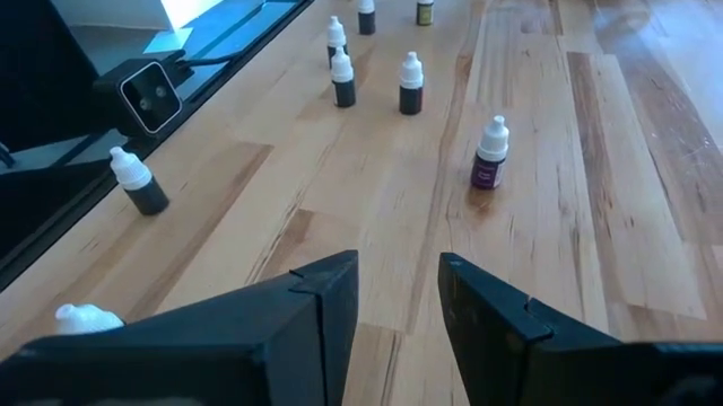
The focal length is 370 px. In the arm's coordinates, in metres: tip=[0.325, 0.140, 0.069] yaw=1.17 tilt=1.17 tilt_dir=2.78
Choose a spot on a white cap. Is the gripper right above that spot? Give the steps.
White cap: at (81, 319)
Where the gripper would land: (409, 375)
Gap right in the picture ≈ -0.125 m
Gap up in the picture ≈ 0.006 m
Picture right, in the arm's axes = (cos(yaw), sin(yaw)) = (cos(1.17), sin(1.17)) = (0.390, 0.921)
Picture up, in the arm's axes = (-sin(yaw), cos(yaw)) = (-0.921, 0.390)
Move = gap right × picture right + gap up × picture up = -0.125 × (0.390, 0.921) + 0.006 × (-0.921, 0.390) = (-0.054, -0.113) m
Target = tip + move = (0.325, 0.140) + (-0.054, -0.113) = (0.271, 0.027) m
Length of the move = √((-0.054)² + (-0.113)²) = 0.125 m
Lined up (within 0.02 m)? 0.125 ≥ 0.02, so no
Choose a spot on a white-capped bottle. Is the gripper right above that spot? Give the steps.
White-capped bottle: at (334, 32)
Where the gripper would land: (409, 375)
Gap right in the picture ≈ -0.044 m
Gap up in the picture ≈ 0.289 m
Picture right, in the arm's axes = (cos(yaw), sin(yaw)) = (cos(1.17), sin(1.17)) = (0.390, 0.921)
Picture up, in the arm's axes = (-sin(yaw), cos(yaw)) = (-0.921, 0.390)
Move = gap right × picture right + gap up × picture up = -0.044 × (0.390, 0.921) + 0.289 × (-0.921, 0.390) = (-0.283, 0.072) m
Target = tip + move = (0.325, 0.140) + (-0.283, 0.072) = (0.042, 0.212) m
Length of the move = √((-0.283)² + 0.072²) = 0.292 m
Lined up (within 0.02 m)? 0.292 ≥ 0.02, so no
